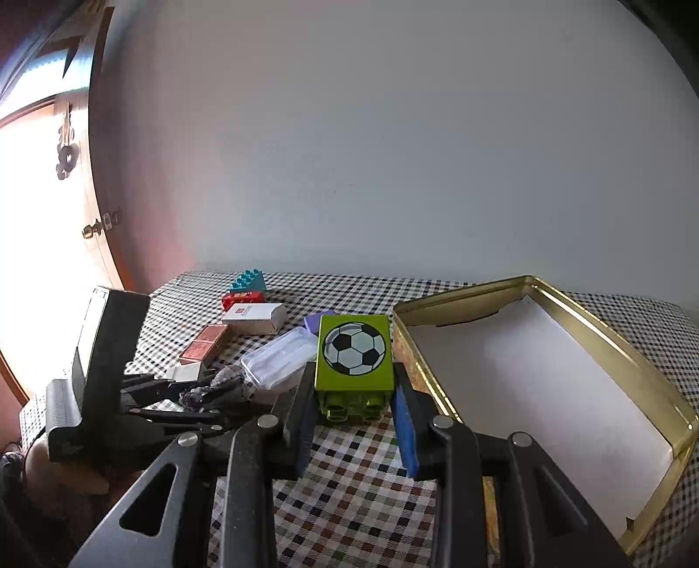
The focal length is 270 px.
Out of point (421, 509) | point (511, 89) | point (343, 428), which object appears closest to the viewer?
point (421, 509)

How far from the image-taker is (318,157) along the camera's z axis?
398mm

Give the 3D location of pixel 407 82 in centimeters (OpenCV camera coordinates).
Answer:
(7.8, -30.6, 30.0)

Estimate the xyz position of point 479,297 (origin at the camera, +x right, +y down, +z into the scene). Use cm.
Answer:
(14.3, 0.0, 29.1)

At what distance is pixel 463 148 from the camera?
0.328m

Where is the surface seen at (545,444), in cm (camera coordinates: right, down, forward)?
(15.0, 11.5, 15.3)

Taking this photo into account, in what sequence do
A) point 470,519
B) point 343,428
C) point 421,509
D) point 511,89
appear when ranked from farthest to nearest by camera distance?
point 511,89 > point 343,428 > point 421,509 > point 470,519

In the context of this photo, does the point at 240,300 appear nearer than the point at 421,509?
No

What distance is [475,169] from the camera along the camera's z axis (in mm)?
337

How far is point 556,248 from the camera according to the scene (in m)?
0.344

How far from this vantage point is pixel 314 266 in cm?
50.0

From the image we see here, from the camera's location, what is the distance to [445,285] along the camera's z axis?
1.382ft

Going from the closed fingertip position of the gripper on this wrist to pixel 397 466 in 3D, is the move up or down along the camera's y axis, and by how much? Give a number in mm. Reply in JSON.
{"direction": "down", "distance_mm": 91}

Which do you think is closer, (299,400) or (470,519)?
(470,519)

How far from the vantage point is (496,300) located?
0.984ft

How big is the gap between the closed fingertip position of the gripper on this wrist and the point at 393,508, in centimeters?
11.4

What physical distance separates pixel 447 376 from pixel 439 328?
0.070 meters

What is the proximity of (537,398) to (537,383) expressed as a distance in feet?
0.066

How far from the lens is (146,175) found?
0.527 meters

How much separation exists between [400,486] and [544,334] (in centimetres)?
22.7

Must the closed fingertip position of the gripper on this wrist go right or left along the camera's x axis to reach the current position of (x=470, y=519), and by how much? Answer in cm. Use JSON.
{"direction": "right", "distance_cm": 2.3}

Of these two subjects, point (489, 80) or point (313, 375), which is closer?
point (313, 375)

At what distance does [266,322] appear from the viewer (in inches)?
13.42

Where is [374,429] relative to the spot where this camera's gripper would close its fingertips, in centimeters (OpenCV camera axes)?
(1.7, 7.4, 8.4)

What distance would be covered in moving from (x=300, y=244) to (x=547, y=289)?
0.400 m

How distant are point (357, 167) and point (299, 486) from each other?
0.407 m

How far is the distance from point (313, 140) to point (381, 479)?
447mm
